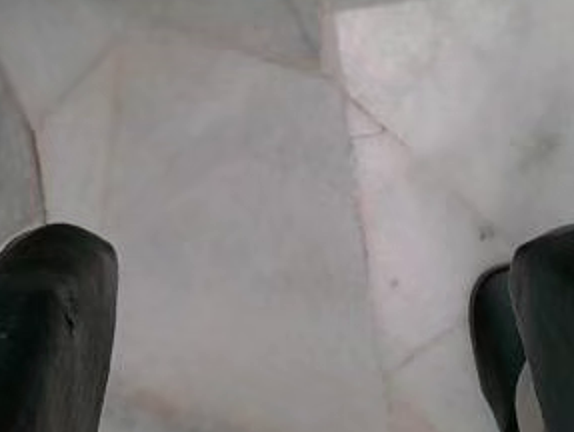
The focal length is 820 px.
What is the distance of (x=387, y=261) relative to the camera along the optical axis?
617 mm

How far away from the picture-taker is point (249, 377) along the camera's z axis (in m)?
0.644

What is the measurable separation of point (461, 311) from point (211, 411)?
0.214 meters

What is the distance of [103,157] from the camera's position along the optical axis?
657 millimetres

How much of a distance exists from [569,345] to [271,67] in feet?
1.824

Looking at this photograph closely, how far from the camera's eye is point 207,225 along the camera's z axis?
2.113ft

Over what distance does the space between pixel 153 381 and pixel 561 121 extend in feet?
1.230

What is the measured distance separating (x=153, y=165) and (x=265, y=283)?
131mm

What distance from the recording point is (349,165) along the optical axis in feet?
2.032

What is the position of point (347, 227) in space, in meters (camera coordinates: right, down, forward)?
(0.046, 0.008, 0.622)

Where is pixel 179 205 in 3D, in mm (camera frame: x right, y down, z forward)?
(-86, -10, 647)

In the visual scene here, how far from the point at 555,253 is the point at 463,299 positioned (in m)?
0.521

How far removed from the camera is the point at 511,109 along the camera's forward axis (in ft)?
1.950

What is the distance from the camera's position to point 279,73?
2.056ft

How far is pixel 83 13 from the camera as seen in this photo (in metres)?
0.653

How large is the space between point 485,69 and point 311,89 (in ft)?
0.425

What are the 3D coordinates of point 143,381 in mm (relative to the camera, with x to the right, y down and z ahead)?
(-118, 134, 663)

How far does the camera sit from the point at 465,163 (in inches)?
23.71
